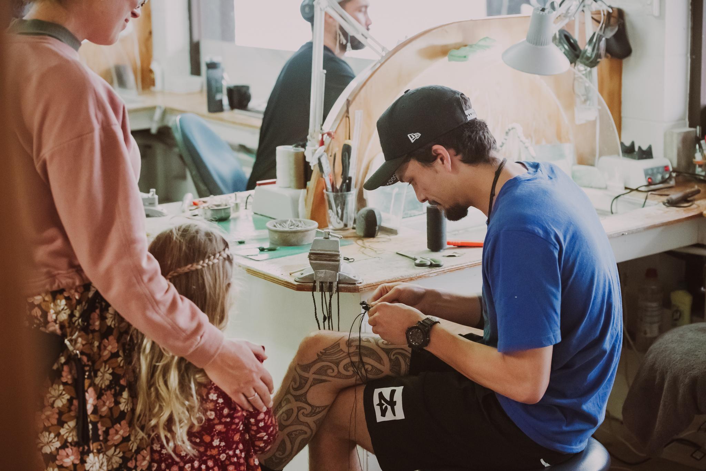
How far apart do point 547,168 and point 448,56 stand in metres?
1.06

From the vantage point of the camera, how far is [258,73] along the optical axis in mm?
4551

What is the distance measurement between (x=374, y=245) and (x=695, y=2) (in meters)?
1.64

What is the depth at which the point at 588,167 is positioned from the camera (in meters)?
2.83

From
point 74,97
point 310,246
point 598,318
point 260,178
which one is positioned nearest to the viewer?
point 74,97

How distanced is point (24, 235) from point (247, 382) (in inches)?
39.1

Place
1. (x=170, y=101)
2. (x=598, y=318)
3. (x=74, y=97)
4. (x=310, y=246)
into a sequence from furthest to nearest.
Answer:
(x=170, y=101), (x=310, y=246), (x=598, y=318), (x=74, y=97)

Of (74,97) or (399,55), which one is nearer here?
(74,97)

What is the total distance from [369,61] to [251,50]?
1.02m

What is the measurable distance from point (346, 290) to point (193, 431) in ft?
1.85

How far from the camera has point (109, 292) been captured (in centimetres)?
116

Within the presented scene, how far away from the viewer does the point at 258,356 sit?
4.68ft

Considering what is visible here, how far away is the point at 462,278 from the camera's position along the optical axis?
2.00 meters

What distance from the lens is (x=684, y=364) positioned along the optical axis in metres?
1.95

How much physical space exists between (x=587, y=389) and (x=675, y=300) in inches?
60.4

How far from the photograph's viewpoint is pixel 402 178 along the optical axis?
5.20 ft

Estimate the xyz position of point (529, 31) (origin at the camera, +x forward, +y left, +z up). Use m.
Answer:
(2.25, -0.55, 0.64)

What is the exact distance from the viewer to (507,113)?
2652 mm

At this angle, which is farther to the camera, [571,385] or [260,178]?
[260,178]

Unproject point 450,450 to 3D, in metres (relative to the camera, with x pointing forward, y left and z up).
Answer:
(1.48, -0.20, -0.44)

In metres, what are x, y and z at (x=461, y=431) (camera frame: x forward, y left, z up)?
(1.47, -0.22, -0.40)

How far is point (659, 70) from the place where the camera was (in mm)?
2789

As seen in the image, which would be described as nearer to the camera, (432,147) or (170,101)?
(432,147)
